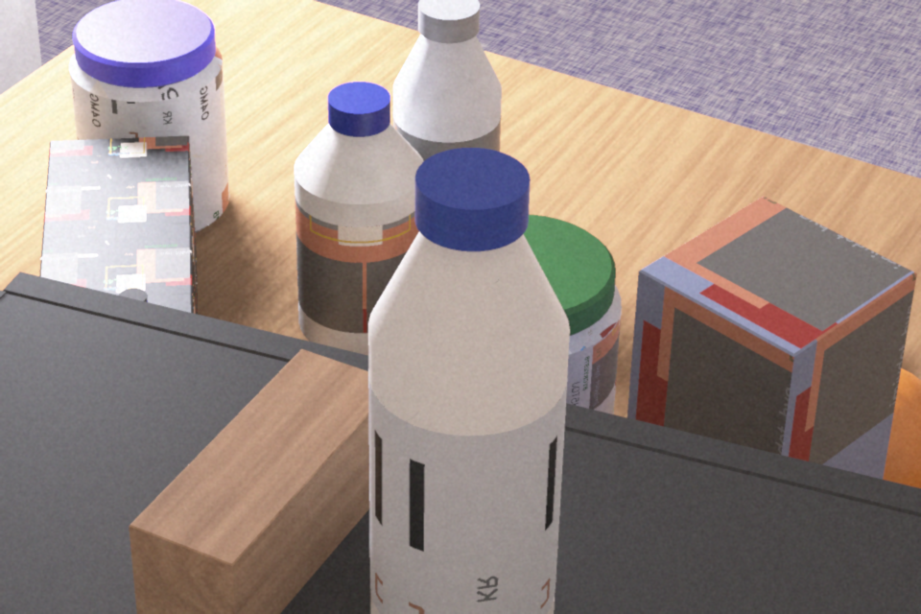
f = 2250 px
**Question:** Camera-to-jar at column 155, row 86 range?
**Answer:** 114.1 centimeters or so.

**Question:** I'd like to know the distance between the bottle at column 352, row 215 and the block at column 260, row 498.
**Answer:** It comes to 42.0 centimeters.

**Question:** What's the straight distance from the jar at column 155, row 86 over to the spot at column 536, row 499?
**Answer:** Around 57.1 centimeters.

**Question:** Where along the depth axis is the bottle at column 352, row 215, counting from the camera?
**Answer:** The camera is 107.0 centimeters from the bottle at column 352, row 215.

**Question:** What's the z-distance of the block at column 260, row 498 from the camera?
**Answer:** That's 66.2 centimeters.

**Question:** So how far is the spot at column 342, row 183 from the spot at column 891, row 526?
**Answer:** It comes to 42.1 centimeters.

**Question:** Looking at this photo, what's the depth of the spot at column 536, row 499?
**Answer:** 62.4 centimeters.

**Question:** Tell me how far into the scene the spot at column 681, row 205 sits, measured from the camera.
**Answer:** The depth is 123.6 centimeters.

